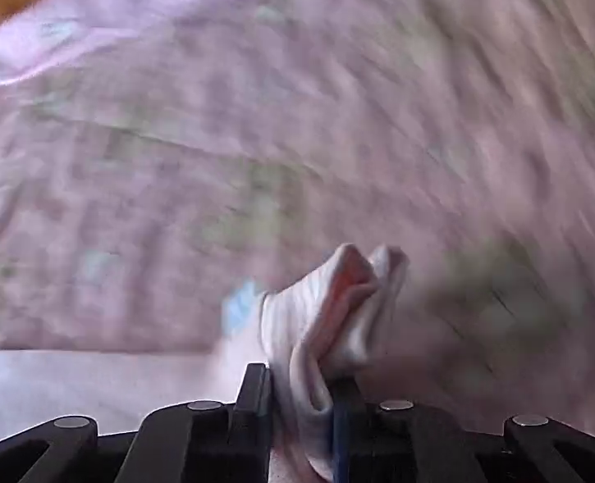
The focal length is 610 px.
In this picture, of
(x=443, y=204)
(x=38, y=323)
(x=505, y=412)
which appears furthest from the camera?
(x=38, y=323)

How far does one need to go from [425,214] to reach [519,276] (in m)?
0.049

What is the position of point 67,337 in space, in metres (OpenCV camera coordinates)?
(-0.105, 0.044, 0.265)

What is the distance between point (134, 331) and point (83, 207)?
3.97 inches

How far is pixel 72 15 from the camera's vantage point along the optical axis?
1.443ft

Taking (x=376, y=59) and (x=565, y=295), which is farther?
(x=376, y=59)

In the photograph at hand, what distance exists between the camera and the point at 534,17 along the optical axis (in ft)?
0.978

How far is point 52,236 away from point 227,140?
0.357 ft

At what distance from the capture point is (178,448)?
0.081 m

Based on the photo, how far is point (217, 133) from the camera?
1.054 ft

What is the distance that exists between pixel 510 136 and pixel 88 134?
25.4cm

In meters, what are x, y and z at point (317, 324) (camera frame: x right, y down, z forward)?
(0.004, 0.018, 0.136)

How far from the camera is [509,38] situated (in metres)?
0.293

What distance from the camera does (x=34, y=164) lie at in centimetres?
37.1

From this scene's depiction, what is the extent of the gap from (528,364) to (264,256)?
0.117 meters

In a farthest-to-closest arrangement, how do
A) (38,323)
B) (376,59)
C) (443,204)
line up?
(376,59), (38,323), (443,204)

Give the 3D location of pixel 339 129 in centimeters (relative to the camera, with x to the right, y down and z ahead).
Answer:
(2.0, -5.4, 28.9)

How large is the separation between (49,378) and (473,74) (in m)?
0.244

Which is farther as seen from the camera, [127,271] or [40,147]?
[40,147]

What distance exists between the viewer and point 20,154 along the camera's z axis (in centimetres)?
38.6

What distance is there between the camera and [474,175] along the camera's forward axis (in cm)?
24.4

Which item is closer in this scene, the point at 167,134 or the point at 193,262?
the point at 193,262

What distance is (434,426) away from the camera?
89 mm
